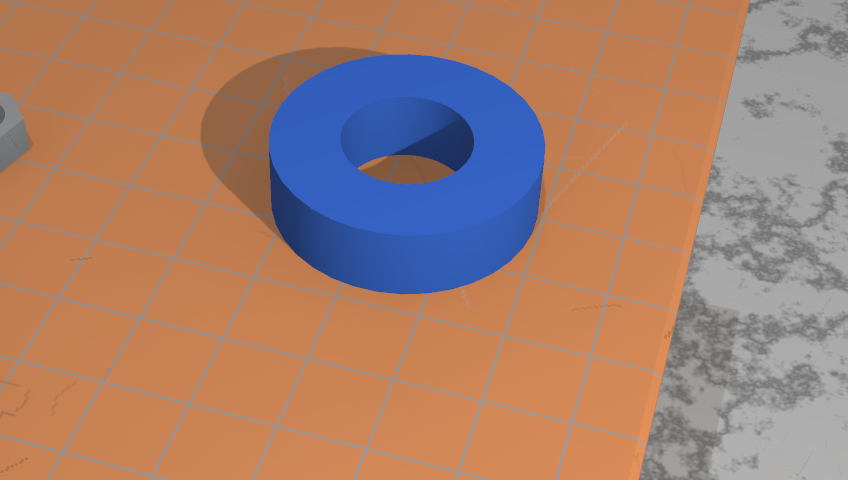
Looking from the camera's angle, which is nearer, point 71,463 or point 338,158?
point 71,463

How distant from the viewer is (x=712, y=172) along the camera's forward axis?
1.643 m

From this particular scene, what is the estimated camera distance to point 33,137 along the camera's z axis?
15.57 inches

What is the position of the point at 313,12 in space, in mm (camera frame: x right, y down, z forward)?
(-31, -64, 438)

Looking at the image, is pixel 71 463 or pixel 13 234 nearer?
pixel 71 463

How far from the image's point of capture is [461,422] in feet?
1.097

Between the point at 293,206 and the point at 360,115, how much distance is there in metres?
0.035

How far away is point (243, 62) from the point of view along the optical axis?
1.380ft

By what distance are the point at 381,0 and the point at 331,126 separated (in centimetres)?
8.1

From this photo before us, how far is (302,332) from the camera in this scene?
35.1 centimetres

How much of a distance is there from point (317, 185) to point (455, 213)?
3.3 centimetres

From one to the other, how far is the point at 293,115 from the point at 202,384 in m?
0.074

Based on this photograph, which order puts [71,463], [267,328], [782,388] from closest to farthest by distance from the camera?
[71,463] < [267,328] < [782,388]

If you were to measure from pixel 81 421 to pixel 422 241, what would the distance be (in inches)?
3.31

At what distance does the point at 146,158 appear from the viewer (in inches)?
15.41

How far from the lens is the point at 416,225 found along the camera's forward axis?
1.149 ft

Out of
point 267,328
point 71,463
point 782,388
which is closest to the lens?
point 71,463

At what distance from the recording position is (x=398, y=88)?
38.5 cm

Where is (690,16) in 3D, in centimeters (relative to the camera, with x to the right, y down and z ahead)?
(7.6, -6.4, 44.3)

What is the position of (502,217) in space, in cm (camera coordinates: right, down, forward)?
(1.8, -0.5, 35.5)

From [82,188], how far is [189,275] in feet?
0.135

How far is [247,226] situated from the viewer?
37.5 centimetres

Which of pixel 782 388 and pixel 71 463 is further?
pixel 782 388
